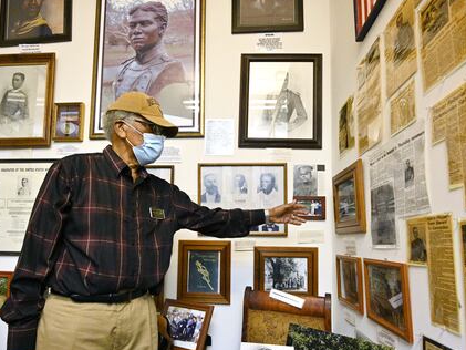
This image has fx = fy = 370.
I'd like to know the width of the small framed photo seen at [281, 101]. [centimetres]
The small framed photo seen at [281, 101]: about 36.4 cm.
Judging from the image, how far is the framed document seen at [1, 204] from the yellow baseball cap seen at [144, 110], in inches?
About 38.3 in, straight-line.
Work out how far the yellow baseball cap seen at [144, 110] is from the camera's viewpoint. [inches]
The yellow baseball cap seen at [144, 110] sits about 47.7 in away.
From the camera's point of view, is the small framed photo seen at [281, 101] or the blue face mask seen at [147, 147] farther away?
The small framed photo, I'd say.
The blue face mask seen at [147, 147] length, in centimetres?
About 16.1 cm, I think.
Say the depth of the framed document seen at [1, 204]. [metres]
It's roughly 1.727 m from the lens.
